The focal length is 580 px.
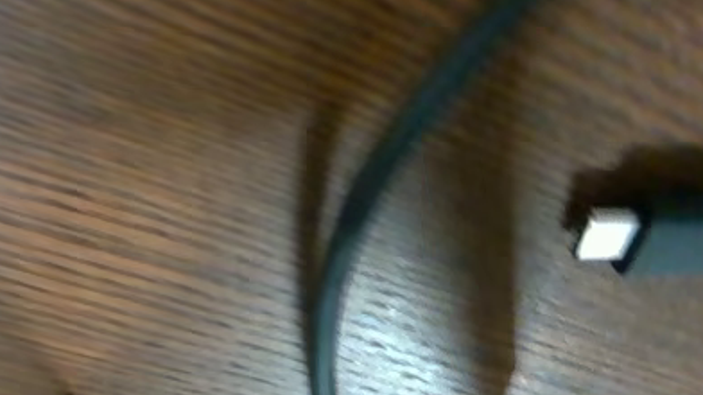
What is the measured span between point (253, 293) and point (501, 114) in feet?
0.139

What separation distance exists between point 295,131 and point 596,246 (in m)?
0.045

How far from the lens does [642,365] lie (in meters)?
0.102

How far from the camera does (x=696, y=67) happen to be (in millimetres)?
77

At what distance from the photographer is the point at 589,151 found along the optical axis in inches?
3.18

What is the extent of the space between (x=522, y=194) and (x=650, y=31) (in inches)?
0.97

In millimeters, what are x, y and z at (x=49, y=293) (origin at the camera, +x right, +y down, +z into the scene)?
(-44, 14, 80)

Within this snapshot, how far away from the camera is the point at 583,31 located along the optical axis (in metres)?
0.073

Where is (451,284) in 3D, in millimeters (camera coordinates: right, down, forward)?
(15, 13, 88)

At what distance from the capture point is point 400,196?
0.080m

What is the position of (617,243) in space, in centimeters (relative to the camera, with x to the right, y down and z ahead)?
(3.6, 0.6, 8.3)

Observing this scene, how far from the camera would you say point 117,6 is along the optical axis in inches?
2.52

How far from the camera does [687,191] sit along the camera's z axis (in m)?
0.086

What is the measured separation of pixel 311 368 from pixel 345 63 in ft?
0.161

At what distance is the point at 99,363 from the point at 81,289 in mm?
14

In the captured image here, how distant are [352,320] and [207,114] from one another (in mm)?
39

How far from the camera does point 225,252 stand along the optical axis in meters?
0.081

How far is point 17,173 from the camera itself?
0.071 m
